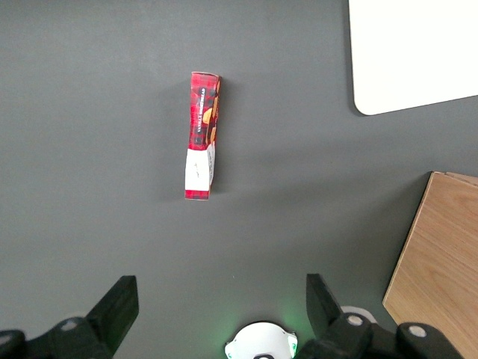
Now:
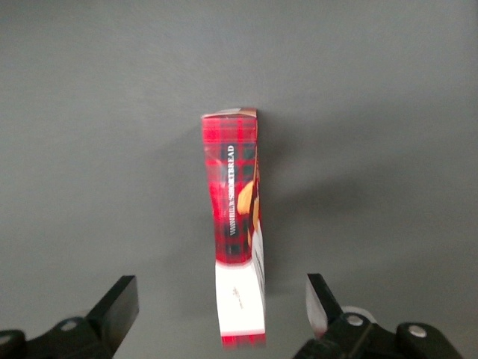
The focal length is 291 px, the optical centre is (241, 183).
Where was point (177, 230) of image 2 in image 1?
[165, 143]
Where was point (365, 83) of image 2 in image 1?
[282, 72]
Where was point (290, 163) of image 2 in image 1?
[236, 111]
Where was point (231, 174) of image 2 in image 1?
[201, 102]
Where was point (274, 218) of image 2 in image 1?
[223, 143]
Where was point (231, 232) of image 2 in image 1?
[198, 131]
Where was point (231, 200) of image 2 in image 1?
[200, 114]
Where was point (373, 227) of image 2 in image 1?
[280, 157]
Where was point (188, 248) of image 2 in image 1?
[170, 155]
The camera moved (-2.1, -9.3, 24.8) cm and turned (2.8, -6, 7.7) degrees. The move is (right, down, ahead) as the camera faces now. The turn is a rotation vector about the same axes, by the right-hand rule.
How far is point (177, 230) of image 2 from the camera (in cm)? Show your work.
Same point in image 1: (165, 143)
Lens distortion: small
With the camera's turn undone = (165, 143) rotated by (-2.8, 6, -7.7) degrees = (193, 166)
Shift in y = 166 - 230 = -64 px
Pixels from centre = 166 - 183 = -17 px
Depth = (focal length * move down - pixels from centre * move ahead) / shift = (291 * (-9.3) - (-17) * 24.8) / (-64) = (-2706.3 - (-421.6)) / (-64) = -2284.7 / (-64) = 35.7 cm
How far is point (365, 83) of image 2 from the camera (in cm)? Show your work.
Same point in image 1: (282, 72)
Lens distortion: small
With the camera's turn undone = (282, 72) rotated by (-2.8, 6, -7.7) degrees = (298, 80)
Shift in x = 298 - 365 = -67 px
Pixels from centre = 298 - 241 = 57 px
Depth = (focal length * move right - pixels from centre * move ahead) / shift = (291 * (-2.1) - 57 * 24.8) / (-67) = (-611.1 - 1413.6) / (-67) = -2024.7 / (-67) = 30.2 cm
